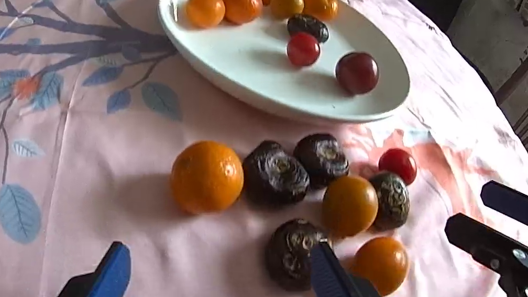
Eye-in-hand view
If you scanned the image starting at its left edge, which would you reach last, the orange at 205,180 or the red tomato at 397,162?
the red tomato
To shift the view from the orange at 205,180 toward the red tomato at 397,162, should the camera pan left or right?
right
